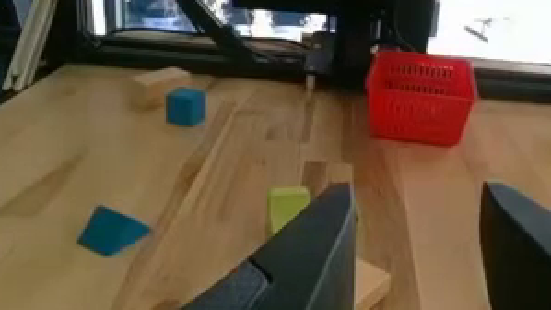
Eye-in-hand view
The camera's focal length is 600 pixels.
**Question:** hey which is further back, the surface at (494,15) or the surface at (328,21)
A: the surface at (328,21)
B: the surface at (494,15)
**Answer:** B

